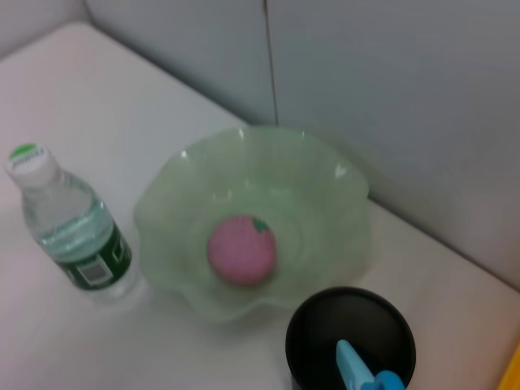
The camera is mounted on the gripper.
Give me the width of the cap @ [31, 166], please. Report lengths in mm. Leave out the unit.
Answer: 30
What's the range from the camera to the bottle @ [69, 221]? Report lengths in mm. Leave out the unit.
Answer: 383
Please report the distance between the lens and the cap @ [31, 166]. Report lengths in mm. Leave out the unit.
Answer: 342
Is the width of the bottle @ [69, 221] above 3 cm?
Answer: Yes.
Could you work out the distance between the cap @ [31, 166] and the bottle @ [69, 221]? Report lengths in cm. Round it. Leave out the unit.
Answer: 6
